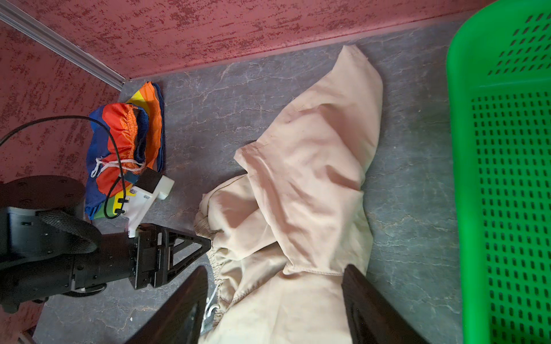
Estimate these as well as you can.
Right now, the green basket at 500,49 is 33.8 centimetres from the gripper tips.
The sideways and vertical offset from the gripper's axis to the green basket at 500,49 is 26.2 centimetres right and 10.1 centimetres up.
